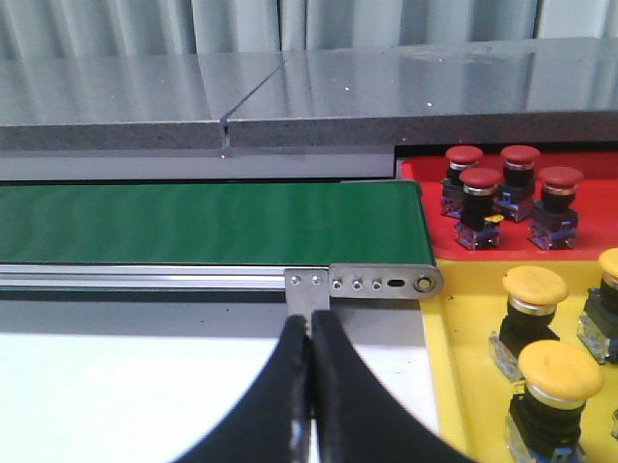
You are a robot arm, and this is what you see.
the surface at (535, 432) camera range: 25.0 centimetres
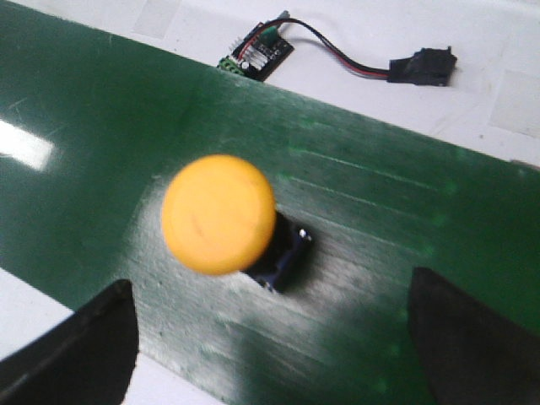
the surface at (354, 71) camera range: 29.0 centimetres
